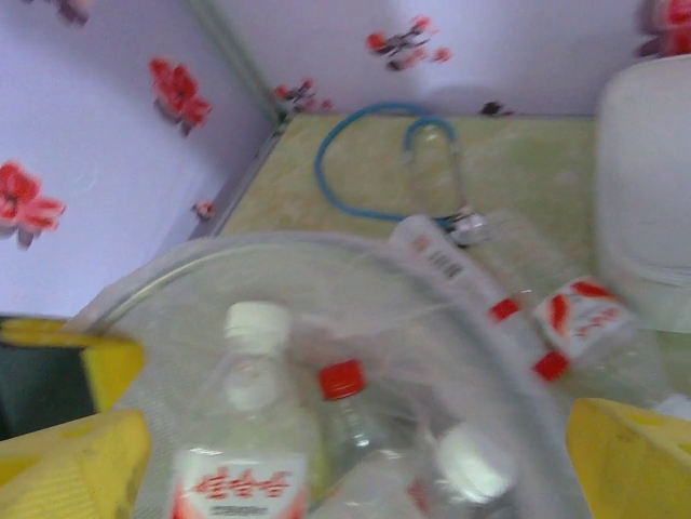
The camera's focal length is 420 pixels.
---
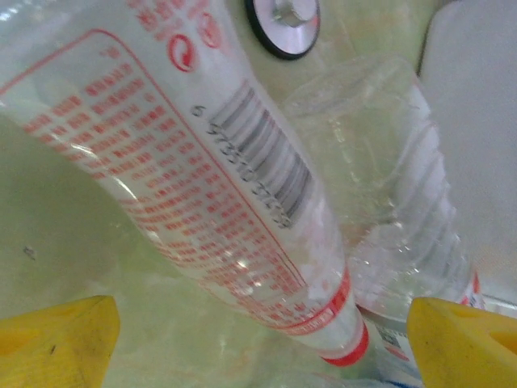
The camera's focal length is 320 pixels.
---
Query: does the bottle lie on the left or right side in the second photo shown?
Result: left
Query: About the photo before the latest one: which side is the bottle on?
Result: right
